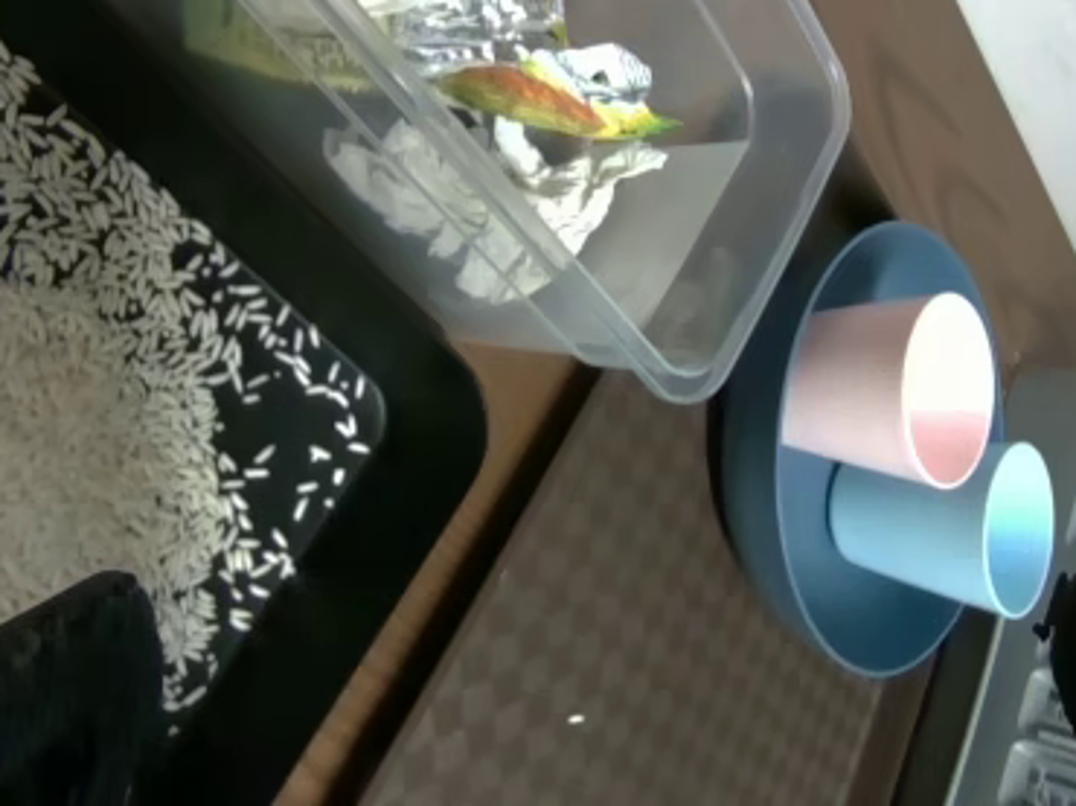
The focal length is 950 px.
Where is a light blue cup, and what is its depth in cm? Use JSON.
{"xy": [961, 542], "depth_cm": 39.7}
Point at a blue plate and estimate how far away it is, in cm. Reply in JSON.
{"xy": [876, 621], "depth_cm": 44.4}
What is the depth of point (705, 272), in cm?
29.1
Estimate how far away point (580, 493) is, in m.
0.352
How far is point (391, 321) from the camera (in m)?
0.280
